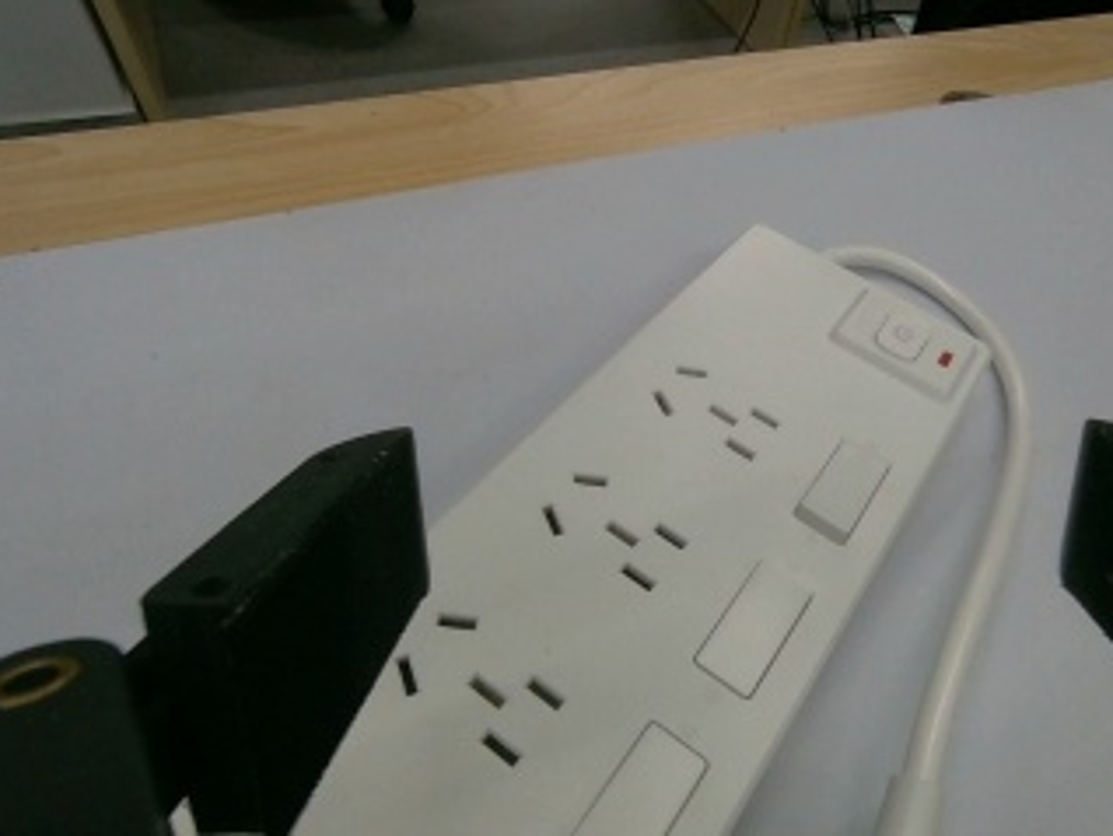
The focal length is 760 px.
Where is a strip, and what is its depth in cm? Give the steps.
Pixel: (677, 561)
Edges: (471, 494), (811, 682)
Apparent size = √((811 - 471)² + (682 - 494)²) = 389 px
Physical size ≈ 8.5 cm
Distance = focal length · physical size / apparent size = 760 · 8.5 / 389 = 16.6 cm
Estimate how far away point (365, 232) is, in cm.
25.6
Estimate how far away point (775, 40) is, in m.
1.518
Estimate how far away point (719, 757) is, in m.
0.146
